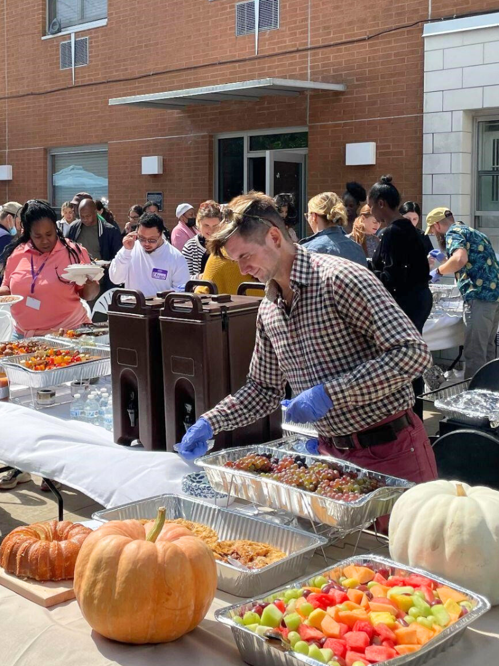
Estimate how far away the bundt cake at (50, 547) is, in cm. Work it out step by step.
Edge pixels: (0, 549), (79, 549)
True size ≈ 22.4 cm
Apparent size = 79 - 0 = 79 px
Focal length ≈ 940 px
Depth = focal length · true size / apparent size = 940 · 22.4 / 79 = 266.5 cm
